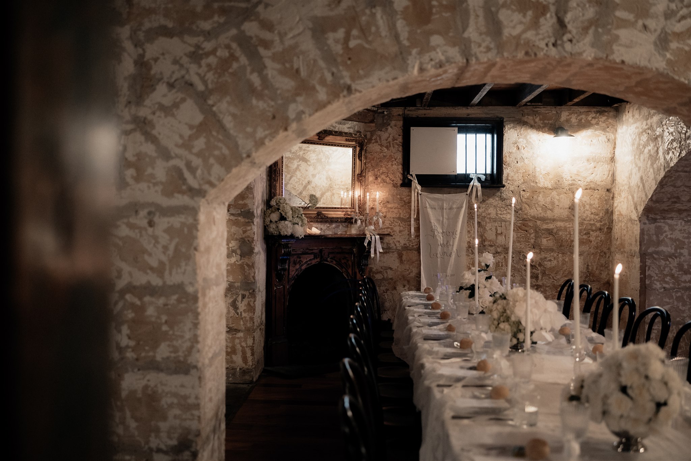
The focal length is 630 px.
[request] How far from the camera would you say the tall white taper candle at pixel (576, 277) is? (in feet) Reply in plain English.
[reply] The tall white taper candle at pixel (576, 277) sits about 5.5 feet away.
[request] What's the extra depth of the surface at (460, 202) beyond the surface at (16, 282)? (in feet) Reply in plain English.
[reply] Looks like 11.2 feet.
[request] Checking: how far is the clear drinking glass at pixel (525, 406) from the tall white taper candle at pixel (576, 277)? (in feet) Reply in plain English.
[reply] ~1.2 feet
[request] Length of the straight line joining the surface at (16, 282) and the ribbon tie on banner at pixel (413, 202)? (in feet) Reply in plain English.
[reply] They're about 11.5 feet apart.
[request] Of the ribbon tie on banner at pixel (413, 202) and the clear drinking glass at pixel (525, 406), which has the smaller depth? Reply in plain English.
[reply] Looks like the clear drinking glass.
